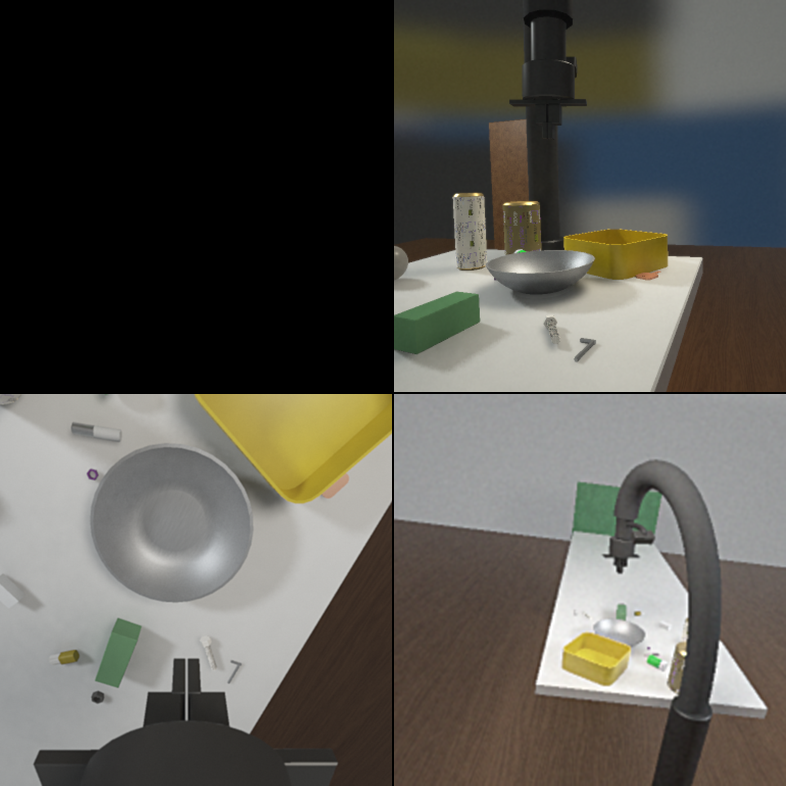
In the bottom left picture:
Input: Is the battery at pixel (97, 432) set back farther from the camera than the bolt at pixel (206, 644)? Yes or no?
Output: No
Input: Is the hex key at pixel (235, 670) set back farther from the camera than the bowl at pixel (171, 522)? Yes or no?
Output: Yes
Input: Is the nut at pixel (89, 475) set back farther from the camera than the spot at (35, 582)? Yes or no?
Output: No
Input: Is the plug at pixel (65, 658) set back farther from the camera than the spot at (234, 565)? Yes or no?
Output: Yes
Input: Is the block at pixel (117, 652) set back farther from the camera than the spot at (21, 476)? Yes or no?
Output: Yes
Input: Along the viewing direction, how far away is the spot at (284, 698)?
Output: About 58.2 in
